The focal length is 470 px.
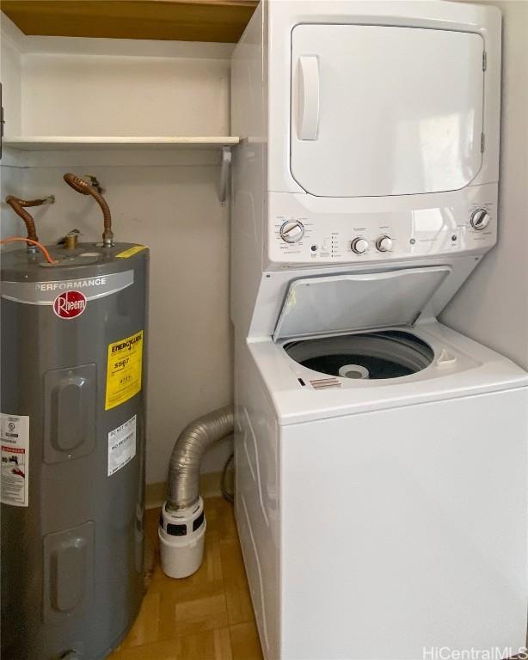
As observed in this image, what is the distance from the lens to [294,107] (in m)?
1.04

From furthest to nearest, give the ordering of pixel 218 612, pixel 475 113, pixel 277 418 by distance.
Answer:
1. pixel 218 612
2. pixel 475 113
3. pixel 277 418

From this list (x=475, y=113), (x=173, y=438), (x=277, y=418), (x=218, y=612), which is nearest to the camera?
(x=277, y=418)

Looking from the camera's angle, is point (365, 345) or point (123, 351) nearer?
point (123, 351)

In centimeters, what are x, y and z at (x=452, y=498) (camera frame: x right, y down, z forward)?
(46, 41, 113)

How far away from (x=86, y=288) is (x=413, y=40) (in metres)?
0.96

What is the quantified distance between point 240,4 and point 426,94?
0.56 metres

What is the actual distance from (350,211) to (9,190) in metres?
1.03

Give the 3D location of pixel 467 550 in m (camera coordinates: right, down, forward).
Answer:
(0.51, 0.56, 1.18)

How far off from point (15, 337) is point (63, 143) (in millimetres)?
612

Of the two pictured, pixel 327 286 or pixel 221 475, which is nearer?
pixel 327 286

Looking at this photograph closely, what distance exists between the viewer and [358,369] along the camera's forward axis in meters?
1.45

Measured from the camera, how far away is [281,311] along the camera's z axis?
1299 millimetres

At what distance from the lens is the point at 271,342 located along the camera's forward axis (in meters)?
1.37

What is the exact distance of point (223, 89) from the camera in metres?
1.62

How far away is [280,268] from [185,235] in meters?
0.68

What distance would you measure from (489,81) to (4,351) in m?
1.34

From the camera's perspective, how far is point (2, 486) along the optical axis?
1115mm

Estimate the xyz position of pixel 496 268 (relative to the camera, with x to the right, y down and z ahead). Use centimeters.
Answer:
(63, -17, 128)

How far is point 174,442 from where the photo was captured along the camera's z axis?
6.07 feet

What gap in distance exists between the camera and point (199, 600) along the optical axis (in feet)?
4.94

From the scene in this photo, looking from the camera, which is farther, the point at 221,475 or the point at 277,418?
the point at 221,475

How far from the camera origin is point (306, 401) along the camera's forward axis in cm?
103
